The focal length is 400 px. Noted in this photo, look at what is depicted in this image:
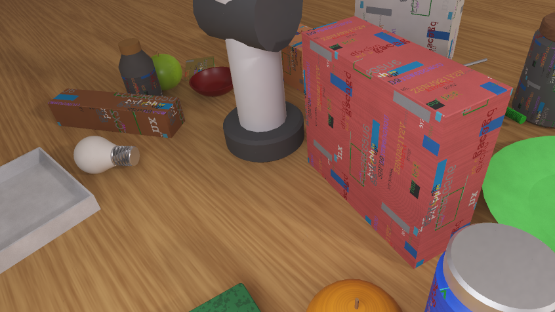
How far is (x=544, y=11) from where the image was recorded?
31.73 inches

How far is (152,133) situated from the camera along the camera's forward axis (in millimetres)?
579

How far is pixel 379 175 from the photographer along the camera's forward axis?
14.57 inches

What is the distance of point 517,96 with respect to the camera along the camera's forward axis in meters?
0.537

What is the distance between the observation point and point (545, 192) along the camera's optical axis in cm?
43.2

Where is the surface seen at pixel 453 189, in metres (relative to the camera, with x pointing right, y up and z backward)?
(0.144, -0.027, -0.330)

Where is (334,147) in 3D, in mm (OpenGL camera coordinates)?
(60, 10, -430)

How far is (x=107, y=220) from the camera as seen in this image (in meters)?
0.460

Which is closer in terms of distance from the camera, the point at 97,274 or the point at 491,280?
the point at 491,280

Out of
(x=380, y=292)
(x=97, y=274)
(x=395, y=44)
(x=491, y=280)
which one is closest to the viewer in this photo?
(x=491, y=280)

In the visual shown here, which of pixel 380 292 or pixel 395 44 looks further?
pixel 395 44

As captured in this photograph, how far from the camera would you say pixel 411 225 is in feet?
1.159

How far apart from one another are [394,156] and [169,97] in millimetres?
362

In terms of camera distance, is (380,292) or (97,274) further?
(97,274)

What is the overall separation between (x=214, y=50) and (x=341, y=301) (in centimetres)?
62.5

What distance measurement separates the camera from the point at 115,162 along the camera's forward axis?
19.91 inches

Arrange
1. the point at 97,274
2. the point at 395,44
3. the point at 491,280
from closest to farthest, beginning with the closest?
the point at 491,280 < the point at 395,44 < the point at 97,274

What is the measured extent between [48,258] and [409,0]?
0.597 m

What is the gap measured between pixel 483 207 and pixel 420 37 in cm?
32.6

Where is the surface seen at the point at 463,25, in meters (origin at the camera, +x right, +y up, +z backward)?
(0.363, 0.256, -0.789)

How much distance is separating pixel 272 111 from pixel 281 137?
3.5 cm

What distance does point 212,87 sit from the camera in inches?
26.51

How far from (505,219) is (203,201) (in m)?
0.318
